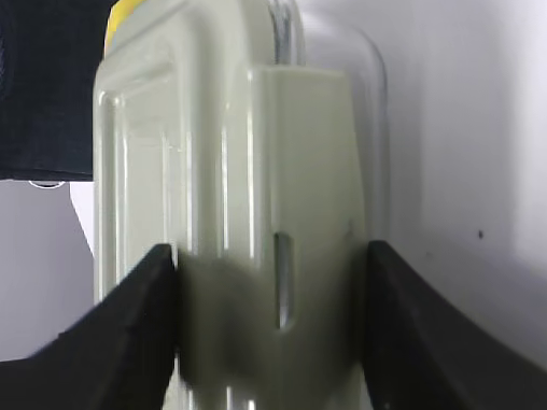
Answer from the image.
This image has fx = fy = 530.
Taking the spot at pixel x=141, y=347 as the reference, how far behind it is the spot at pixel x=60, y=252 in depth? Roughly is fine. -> About 953mm
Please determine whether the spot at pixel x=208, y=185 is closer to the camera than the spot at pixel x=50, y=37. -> Yes
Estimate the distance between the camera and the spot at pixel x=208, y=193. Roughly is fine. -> About 99mm
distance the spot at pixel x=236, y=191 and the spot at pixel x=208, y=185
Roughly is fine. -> About 8mm
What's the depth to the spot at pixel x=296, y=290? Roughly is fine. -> About 93mm
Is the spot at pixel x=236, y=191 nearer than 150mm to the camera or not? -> Yes
